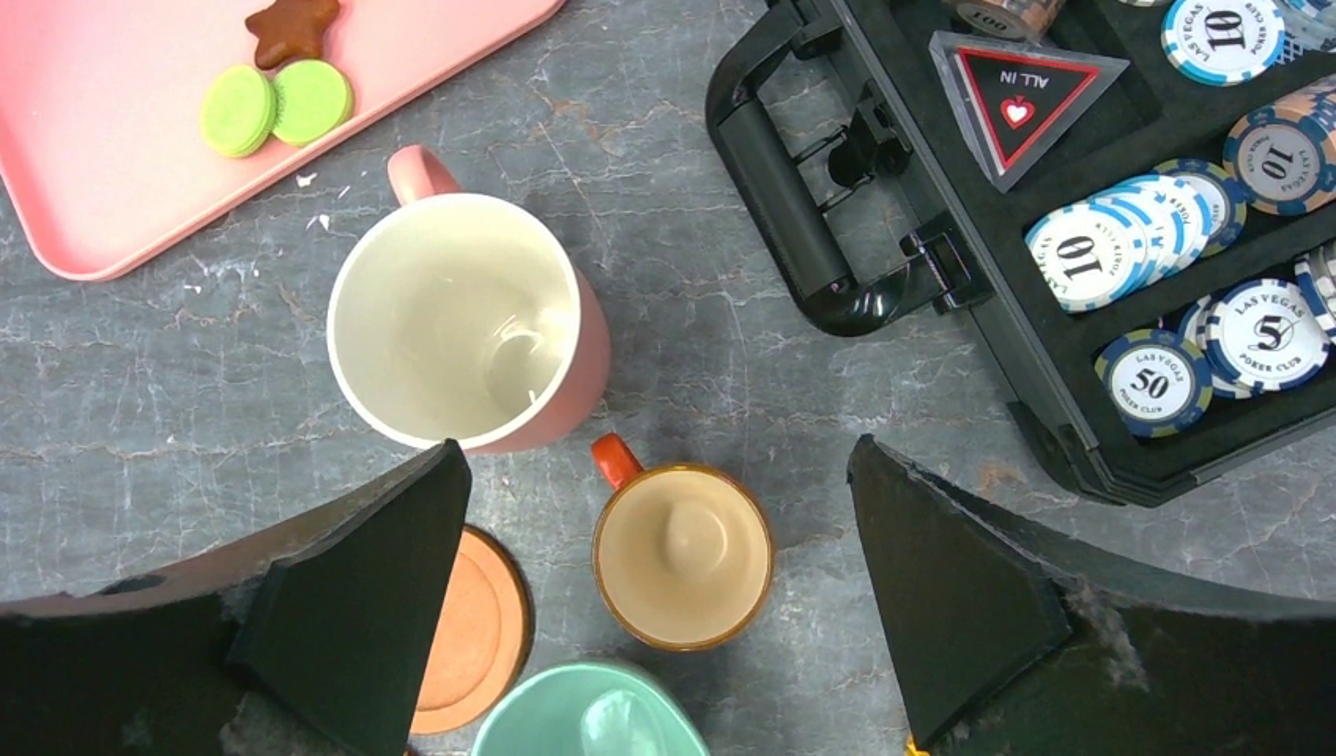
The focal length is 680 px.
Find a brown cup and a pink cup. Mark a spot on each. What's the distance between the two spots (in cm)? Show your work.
Brown cup: pixel (684, 547), depth: about 29.0 cm
Pink cup: pixel (465, 331), depth: about 28.2 cm
Offset across the image: about 12.9 cm
Depth offset = 29.0 - 28.2 = 0.8 cm
Straight-line distance = sqrt(offset across the image^2 + depth offset^2) = sqrt(12.9^2 + 0.8^2) = 12.9 cm
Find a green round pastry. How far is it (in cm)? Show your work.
Location: (312, 87)
Edges: (312, 60), (312, 140)
Apparent size = 140 - 60 = 80 px
Real size: about 4.1 cm
Depth = focal length * real size / apparent size = 680 * 4.1 / 80 = 34.8 cm
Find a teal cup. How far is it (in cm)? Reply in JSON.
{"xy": [591, 707], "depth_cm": 28.4}
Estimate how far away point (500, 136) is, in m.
0.330
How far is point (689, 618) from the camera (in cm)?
25.0
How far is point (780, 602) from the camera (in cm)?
28.7
